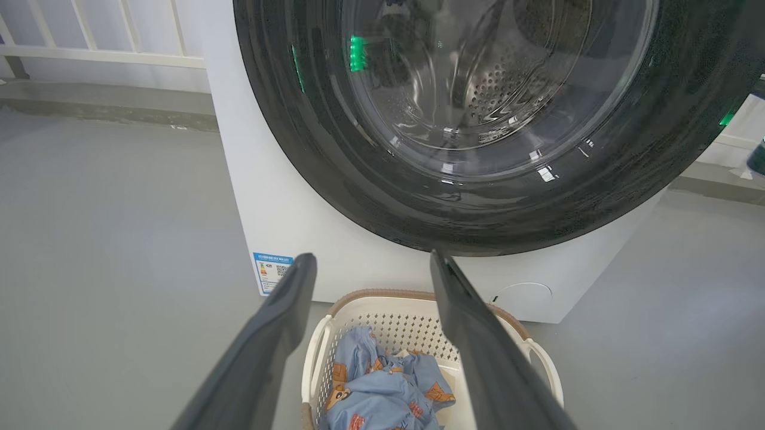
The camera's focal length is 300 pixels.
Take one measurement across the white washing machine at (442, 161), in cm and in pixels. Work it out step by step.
Physical size ~ 50.9 cm
Edge pixels: (227, 161), (691, 161)
Apparent size = 691 - 227 = 464 px
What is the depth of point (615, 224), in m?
0.404
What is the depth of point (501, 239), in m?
0.378
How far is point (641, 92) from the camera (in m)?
0.277
